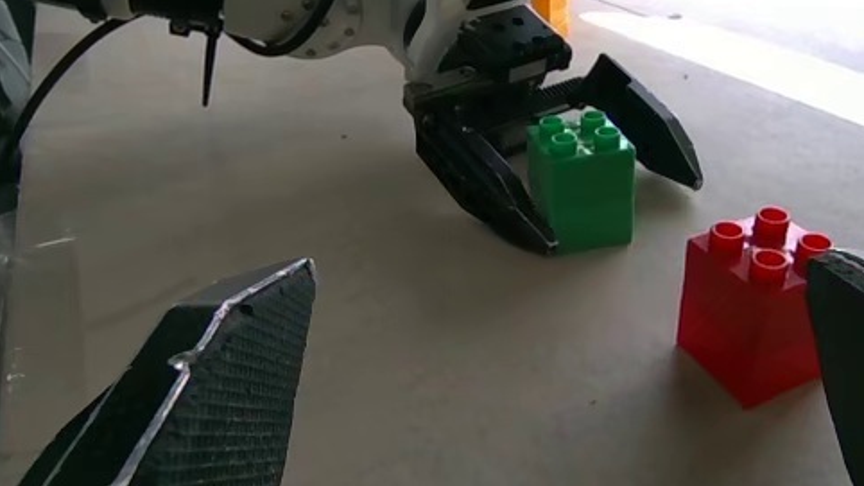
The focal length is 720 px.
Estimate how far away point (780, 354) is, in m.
0.183
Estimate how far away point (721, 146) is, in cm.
32.3
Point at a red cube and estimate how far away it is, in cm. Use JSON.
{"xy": [757, 303], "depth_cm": 17.6}
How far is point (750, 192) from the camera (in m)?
0.286
